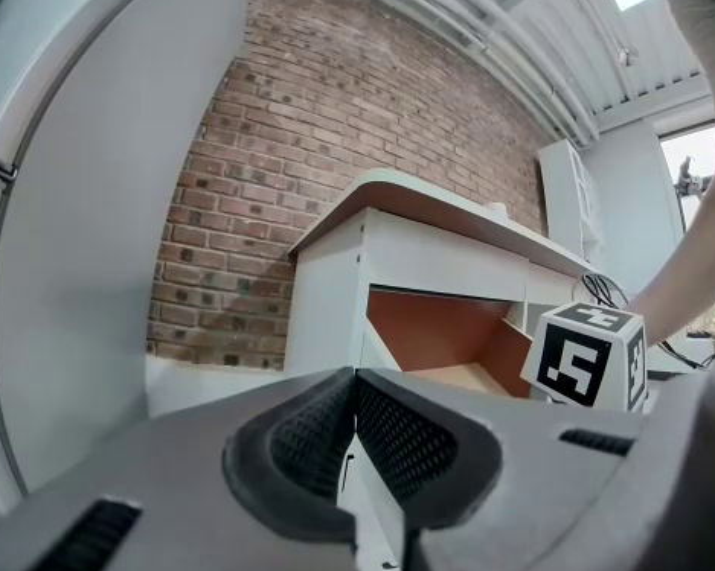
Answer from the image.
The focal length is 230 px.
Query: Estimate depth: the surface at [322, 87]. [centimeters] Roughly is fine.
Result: 72 cm.
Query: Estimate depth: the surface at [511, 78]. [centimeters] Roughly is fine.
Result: 129 cm.
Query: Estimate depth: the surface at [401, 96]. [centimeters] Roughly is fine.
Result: 88 cm.
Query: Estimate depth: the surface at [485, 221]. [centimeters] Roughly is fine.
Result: 22 cm.
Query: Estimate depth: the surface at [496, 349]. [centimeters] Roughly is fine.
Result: 37 cm.
